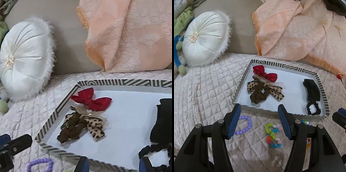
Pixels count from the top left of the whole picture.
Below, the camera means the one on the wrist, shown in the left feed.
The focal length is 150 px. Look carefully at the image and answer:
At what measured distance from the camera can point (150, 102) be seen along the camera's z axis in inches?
12.59

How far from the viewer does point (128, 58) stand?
465 mm

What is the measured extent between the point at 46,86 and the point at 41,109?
0.17m

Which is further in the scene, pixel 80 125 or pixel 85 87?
pixel 85 87

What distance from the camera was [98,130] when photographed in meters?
0.29

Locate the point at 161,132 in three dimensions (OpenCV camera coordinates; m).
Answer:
(0.127, 0.075, 0.218)

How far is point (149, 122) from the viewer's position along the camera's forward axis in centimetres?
27.5

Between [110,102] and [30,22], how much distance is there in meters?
0.51

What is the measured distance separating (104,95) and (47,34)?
1.194ft

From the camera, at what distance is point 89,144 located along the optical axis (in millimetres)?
289

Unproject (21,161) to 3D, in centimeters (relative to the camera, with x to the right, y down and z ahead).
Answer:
(-17.8, 18.4, 33.0)

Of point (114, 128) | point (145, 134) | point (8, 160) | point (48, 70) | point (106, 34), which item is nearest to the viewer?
point (8, 160)

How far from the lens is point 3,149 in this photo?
138 mm

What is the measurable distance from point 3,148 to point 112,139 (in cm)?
20.7

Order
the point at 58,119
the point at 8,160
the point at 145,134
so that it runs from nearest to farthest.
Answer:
the point at 8,160 → the point at 145,134 → the point at 58,119

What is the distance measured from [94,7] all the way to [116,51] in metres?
0.18

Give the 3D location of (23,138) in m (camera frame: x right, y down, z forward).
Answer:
(-0.086, 0.064, 0.178)

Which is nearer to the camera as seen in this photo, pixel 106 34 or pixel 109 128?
pixel 109 128

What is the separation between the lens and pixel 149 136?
0.813ft

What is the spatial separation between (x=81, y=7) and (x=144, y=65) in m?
0.31

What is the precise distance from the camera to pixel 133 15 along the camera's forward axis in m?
0.41

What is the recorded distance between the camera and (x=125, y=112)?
1.064 ft
